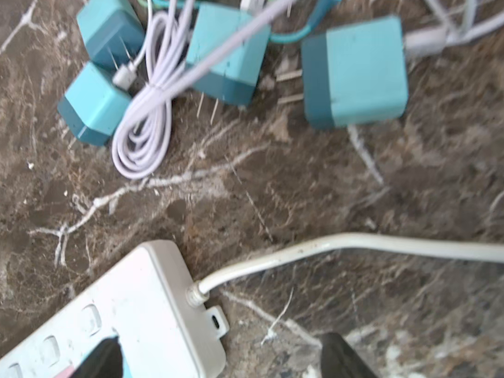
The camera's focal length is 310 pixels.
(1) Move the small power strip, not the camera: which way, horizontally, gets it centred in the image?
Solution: Right.
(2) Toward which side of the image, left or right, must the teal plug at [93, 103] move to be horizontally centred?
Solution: Right.
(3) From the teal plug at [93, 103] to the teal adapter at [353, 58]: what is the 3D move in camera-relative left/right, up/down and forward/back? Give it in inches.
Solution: Right by 6.0 inches, up by 0.1 inches and back by 3.2 inches.
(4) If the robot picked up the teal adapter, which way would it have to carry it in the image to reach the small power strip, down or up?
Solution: Down.
